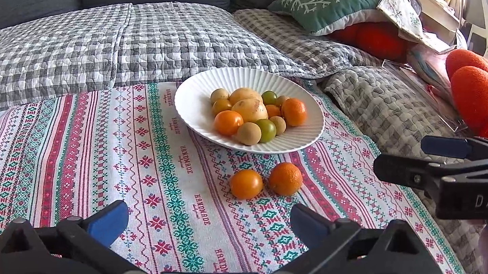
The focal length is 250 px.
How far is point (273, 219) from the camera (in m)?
0.25
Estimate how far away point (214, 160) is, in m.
0.30
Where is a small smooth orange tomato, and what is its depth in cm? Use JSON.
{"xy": [227, 121], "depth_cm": 29.9}
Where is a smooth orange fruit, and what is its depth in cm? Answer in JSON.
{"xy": [246, 184], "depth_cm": 26.3}
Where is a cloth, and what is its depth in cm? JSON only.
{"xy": [44, 162], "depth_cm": 27.3}
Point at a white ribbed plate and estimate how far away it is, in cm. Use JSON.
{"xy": [193, 106], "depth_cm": 35.1}
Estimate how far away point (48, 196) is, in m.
0.24
